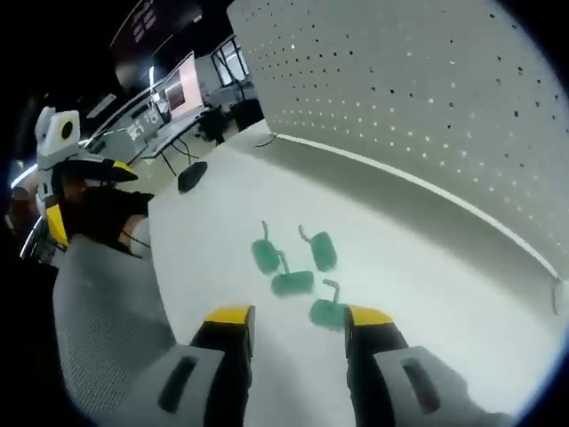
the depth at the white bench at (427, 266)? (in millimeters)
156 millimeters

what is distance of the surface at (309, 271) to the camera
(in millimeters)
190 millimeters

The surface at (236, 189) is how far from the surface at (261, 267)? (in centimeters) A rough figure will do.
17 centimeters

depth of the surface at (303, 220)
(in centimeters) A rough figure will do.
24 centimeters

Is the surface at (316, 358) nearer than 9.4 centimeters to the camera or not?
No

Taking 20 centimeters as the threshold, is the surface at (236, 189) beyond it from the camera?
Yes

